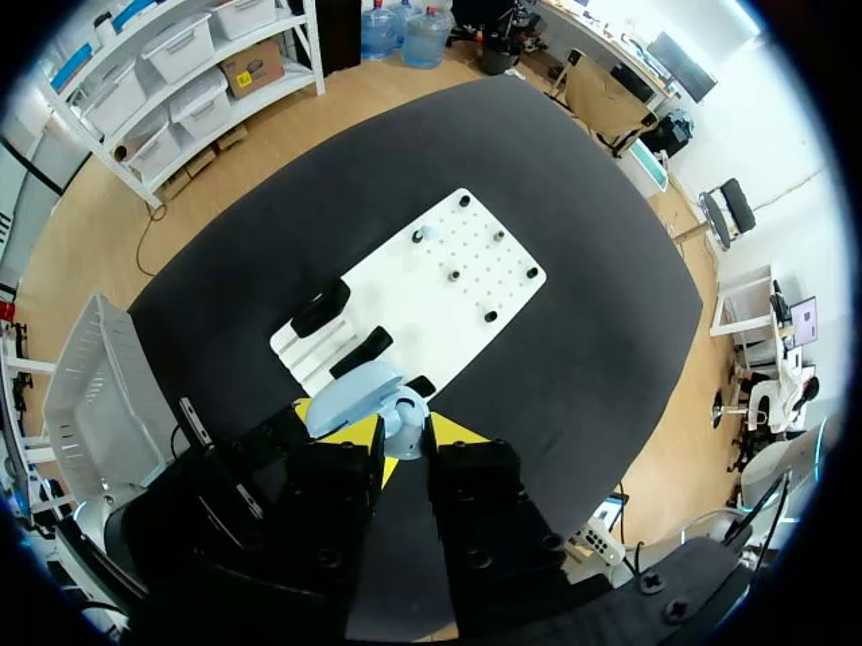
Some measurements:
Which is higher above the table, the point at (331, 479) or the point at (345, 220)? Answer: The point at (331, 479)
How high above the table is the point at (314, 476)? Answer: ~0.219 metres
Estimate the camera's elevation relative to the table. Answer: ~0.301 metres
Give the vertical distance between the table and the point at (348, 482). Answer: ~0.222 metres
